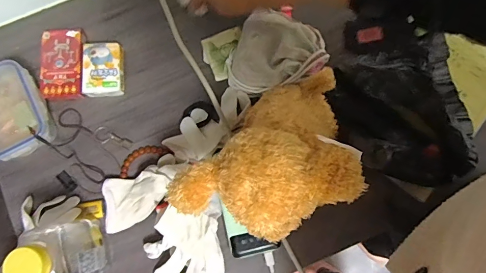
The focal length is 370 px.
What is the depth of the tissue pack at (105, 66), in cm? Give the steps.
Edges: (103, 42), (103, 96)
Real size ~ 8.0 cm
Size in pixels = 96 - 42 = 54 px
Depth = focal length * real size / size in pixels = 370 * 8.0 / 54 = 54.8 cm
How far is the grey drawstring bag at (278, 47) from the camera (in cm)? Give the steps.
Edges: (231, 54), (329, 55)
Real size ~ 13.5 cm
Size in pixels = sqrt((329 - 231)**2 + (55 - 54)**2) = 98 px
Depth = focal length * real size / size in pixels = 370 * 13.5 / 98 = 51.0 cm
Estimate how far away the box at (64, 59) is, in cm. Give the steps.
Edges: (62, 28), (60, 98)
Real size ~ 10.4 cm
Size in pixels = sqrt((62 - 60)**2 + (98 - 28)**2) = 70 px
Depth = focal length * real size / size in pixels = 370 * 10.4 / 70 = 55.0 cm
